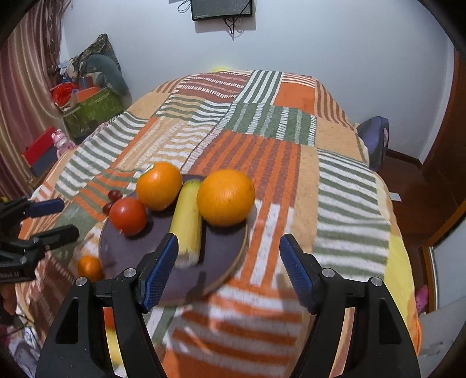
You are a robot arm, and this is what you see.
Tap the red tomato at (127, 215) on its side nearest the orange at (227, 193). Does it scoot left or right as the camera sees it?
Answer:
Left
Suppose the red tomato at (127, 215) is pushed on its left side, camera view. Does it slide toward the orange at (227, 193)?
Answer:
Yes
